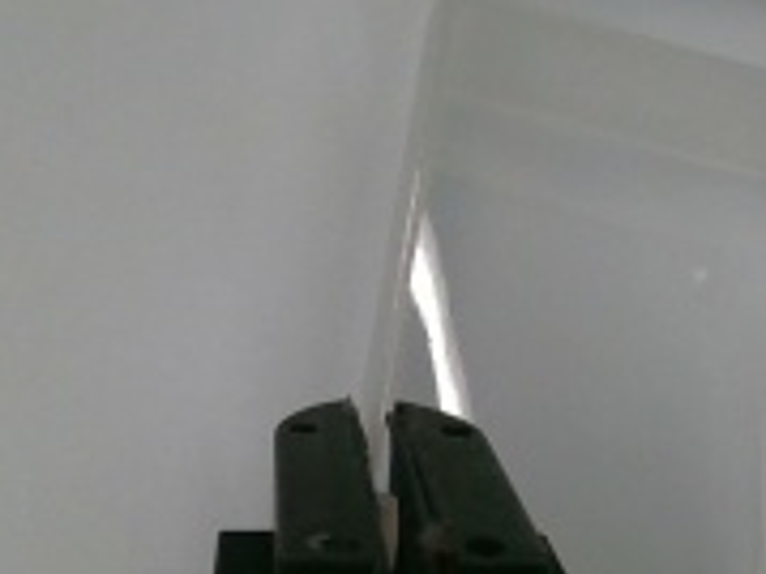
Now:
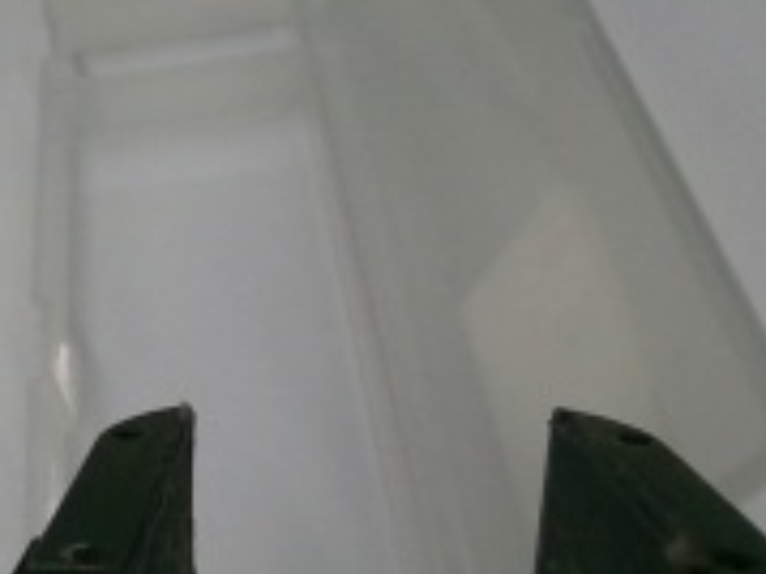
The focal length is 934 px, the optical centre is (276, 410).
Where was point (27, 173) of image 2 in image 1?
[333, 171]
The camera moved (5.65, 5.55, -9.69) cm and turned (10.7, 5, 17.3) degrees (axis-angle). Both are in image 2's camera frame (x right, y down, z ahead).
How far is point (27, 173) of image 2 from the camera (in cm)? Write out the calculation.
In image 1: (333, 171)
Lens distortion: small
Without the rotation = (333, 171) rotated by (-10.7, -5, -17.3) degrees = (206, 354)
Parallax in y = 354 - 173 = 181 px
Pixels from centre = 354 - 410 = -56 px
Depth = (focal length × move down - pixels from centre × move ahead) / parallax = (934 × 5.55 - (-56) × (-9.69)) / 181 = (5183.7 - 542.64) / 181 = 4641.06 / 181 = 25.6 cm
